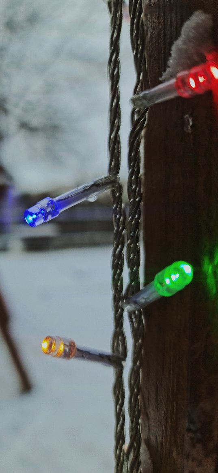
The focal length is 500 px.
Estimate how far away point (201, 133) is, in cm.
12.2
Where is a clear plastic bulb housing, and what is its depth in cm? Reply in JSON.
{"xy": [79, 352], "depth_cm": 12.8}
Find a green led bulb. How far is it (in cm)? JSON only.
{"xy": [173, 278], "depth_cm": 11.5}
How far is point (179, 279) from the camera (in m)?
0.115
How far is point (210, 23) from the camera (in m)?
0.120
